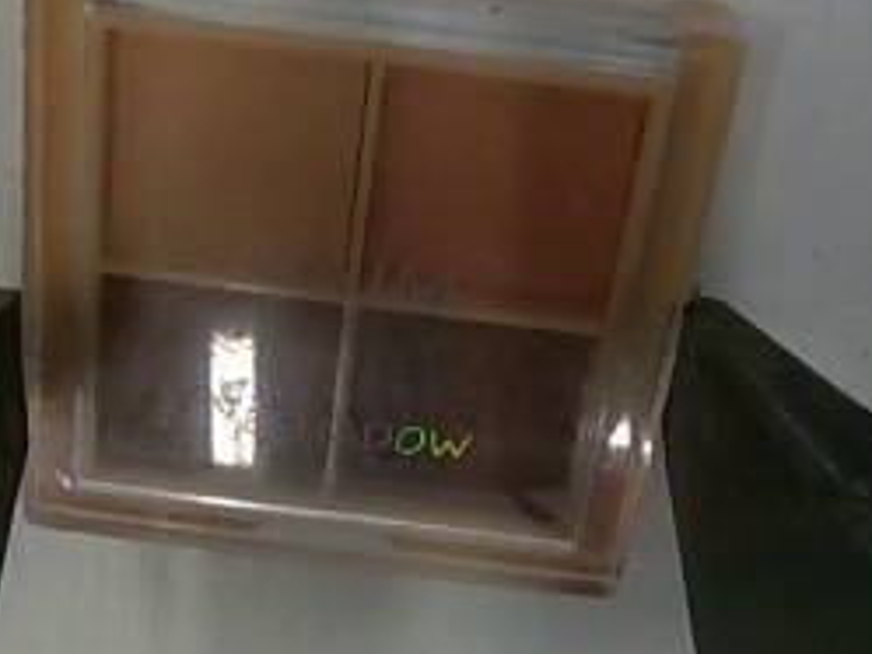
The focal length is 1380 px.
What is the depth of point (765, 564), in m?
0.107
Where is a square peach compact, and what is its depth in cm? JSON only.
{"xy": [362, 222], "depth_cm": 14.0}
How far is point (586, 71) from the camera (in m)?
0.134
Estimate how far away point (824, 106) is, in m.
0.140
